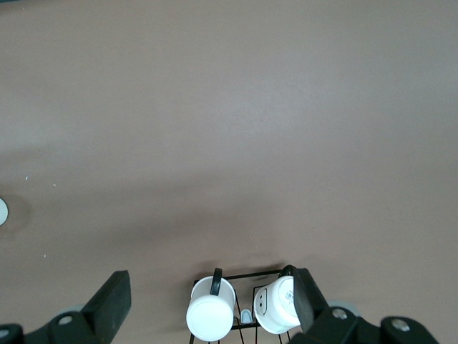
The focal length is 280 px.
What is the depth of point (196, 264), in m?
0.653
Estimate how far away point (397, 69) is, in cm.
59.2
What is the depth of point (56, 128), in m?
0.608
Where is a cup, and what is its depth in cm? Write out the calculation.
Location: (210, 309)
Edges: (189, 302), (233, 307)
Apparent span = √((233 - 189)² + (307 - 302)²) = 44 px
Real span ≈ 8.2 cm
Distance from the camera = focal length × real span / apparent span = 280 × 8.2 / 44 = 52.2 cm
